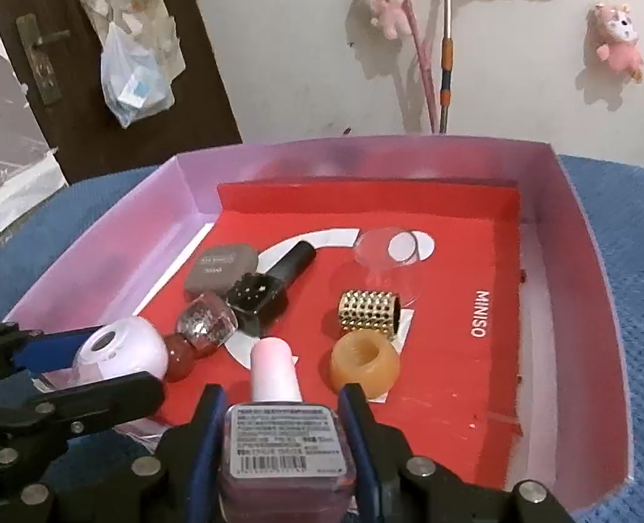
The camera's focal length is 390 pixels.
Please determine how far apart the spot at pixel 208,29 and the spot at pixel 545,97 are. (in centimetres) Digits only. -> 121.7
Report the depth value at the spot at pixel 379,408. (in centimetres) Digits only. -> 17.4
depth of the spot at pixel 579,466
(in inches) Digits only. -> 4.0
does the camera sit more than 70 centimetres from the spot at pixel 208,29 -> Yes.
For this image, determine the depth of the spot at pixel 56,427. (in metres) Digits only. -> 0.095
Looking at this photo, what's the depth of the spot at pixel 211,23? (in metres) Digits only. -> 1.213
